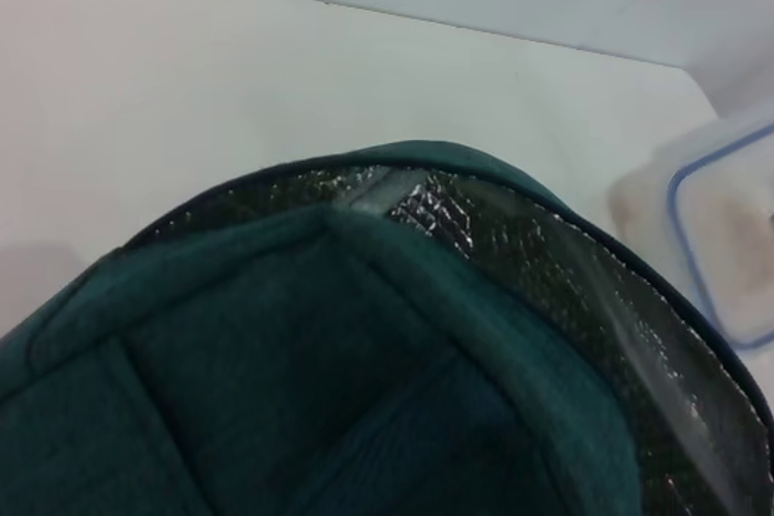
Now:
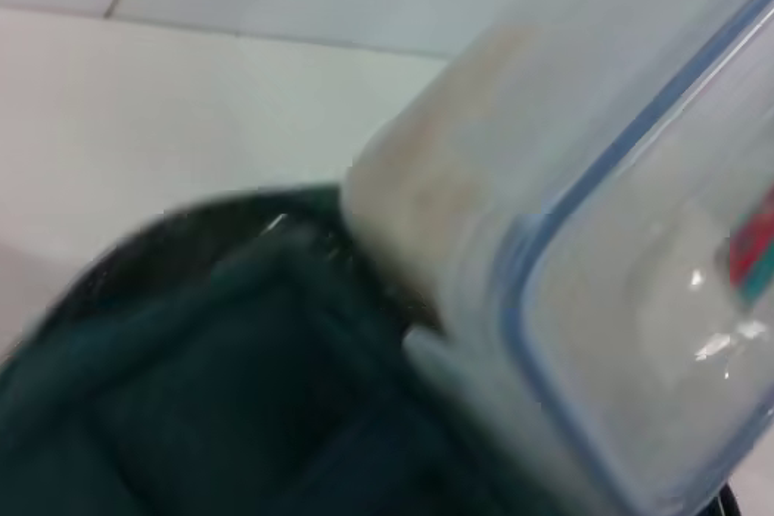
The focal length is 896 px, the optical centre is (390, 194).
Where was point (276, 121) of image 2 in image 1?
[348, 83]
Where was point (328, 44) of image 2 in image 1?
[400, 14]
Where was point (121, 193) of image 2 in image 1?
[203, 139]
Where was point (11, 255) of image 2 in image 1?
[102, 187]
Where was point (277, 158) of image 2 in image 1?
[348, 118]
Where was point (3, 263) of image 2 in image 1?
[95, 193]
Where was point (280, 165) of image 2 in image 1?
[350, 126]
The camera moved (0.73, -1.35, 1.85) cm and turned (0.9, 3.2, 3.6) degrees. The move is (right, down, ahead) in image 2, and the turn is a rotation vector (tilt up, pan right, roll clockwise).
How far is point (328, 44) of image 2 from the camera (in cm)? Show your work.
Same point in image 1: (400, 14)
Lens distortion: small
Without the rotation = (400, 14) rotated by (-0.9, -3.2, -3.6) degrees = (339, 30)
Disparity in y = 30 - 44 = -14 px
Pixels from centre = 30 - 194 = -164 px
Depth = (focal length * move down - pixels from centre * move ahead) / disparity = (896 * (-1.35) - (-164) * 1.85) / (-14) = (-1209.6 - (-303.4)) / (-14) = -906.2 / (-14) = 64.7 cm
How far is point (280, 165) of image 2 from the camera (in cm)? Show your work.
Same point in image 1: (350, 126)
Lens distortion: small
Without the rotation = (350, 126) rotated by (-0.9, -3.2, -3.6) degrees = (296, 144)
Disparity in y = 144 - 165 = -21 px
Pixels from centre = 144 - 194 = -50 px
Depth = (focal length * move down - pixels from centre * move ahead) / disparity = (896 * (-1.35) - (-50) * 1.85) / (-21) = (-1209.6 - (-92.5)) / (-21) = -1117.1 / (-21) = 53.2 cm
